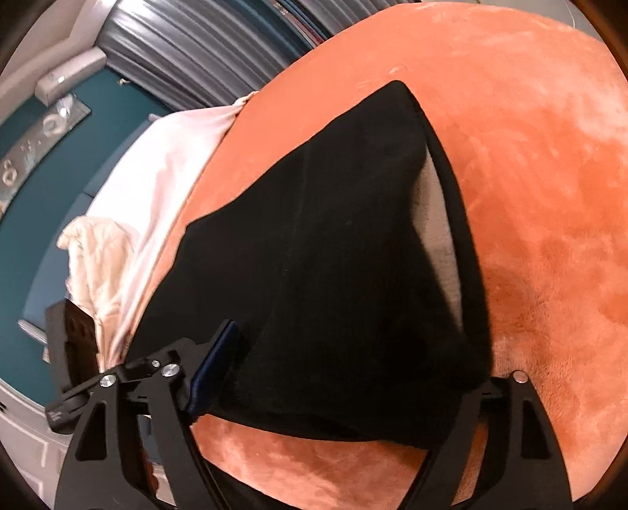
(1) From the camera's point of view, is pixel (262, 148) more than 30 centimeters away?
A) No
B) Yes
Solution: B)
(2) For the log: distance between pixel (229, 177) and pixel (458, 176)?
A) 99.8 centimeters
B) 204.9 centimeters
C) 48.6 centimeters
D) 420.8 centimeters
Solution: C)
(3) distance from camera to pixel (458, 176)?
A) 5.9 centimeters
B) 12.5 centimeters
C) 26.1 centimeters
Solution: B)
